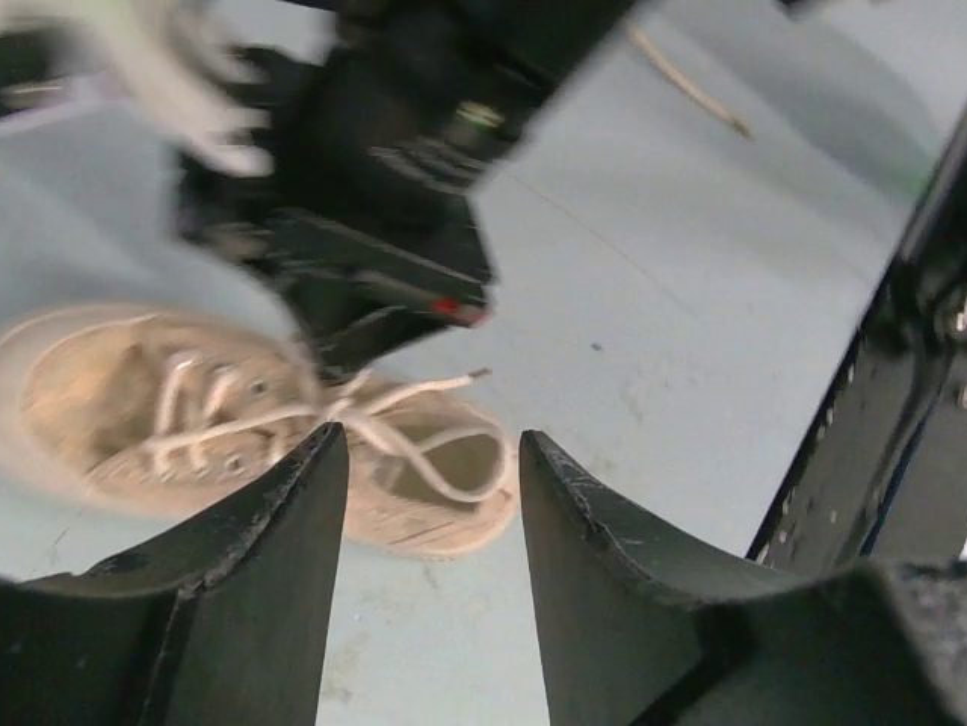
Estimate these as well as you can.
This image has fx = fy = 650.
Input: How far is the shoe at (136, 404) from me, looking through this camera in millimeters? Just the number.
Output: 277
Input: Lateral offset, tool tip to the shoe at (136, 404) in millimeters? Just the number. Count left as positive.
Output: +126
